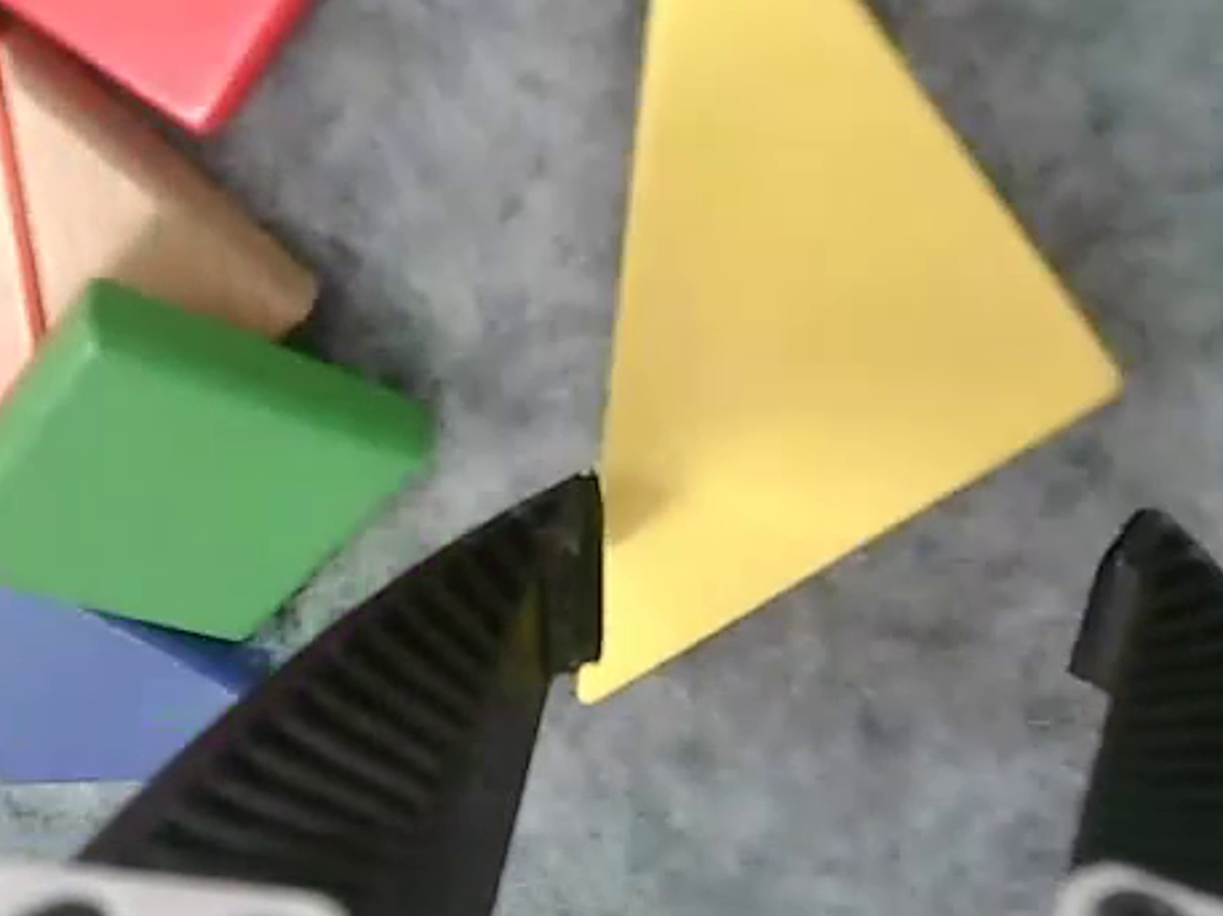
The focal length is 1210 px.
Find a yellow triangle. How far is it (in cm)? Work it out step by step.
Pixel: (847, 335)
Endpoints: (628, 234), (1052, 279)
Size in the image = sqrt((1052 - 628)^2 + (279 - 234)^2) = 426 px
Real size: about 4.1 cm
Depth = focal length * real size / size in the image = 1210 * 4.1 / 426 = 11.6 cm
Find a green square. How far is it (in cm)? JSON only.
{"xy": [177, 466], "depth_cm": 12.0}
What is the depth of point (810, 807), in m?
0.156
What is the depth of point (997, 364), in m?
0.120
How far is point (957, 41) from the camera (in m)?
0.111
